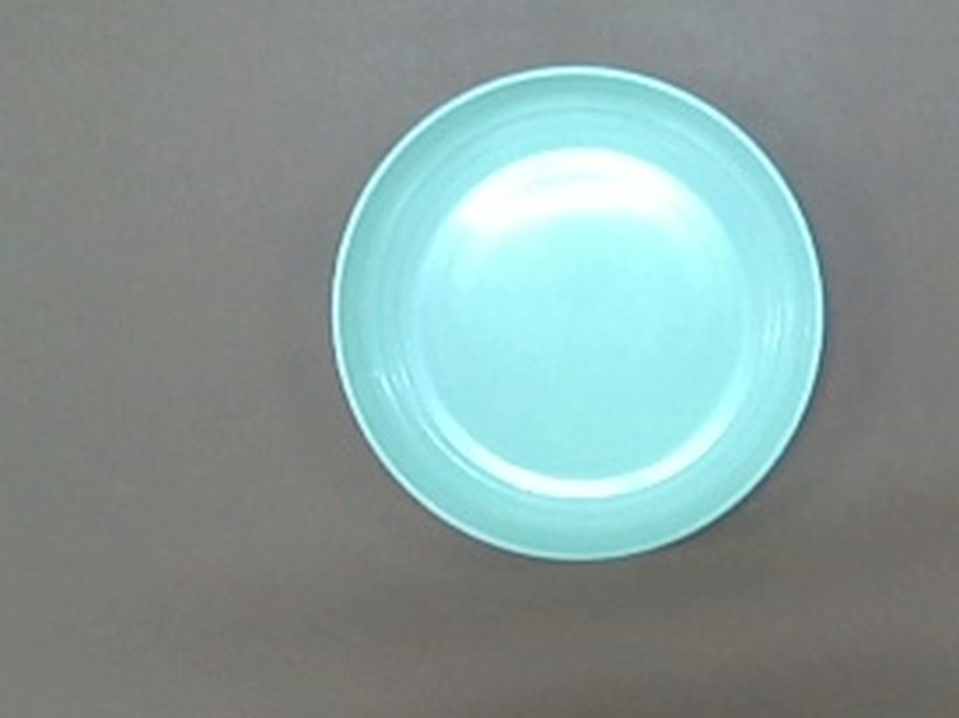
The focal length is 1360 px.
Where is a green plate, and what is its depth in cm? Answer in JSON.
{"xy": [582, 306], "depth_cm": 56.3}
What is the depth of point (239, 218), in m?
0.566
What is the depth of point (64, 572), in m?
0.592
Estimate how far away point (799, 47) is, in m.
0.551
